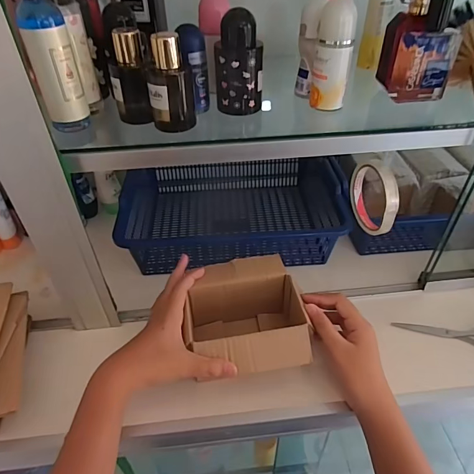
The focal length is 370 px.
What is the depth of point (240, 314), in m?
0.423
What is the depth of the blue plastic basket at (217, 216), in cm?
66.3
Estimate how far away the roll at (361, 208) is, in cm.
46.0
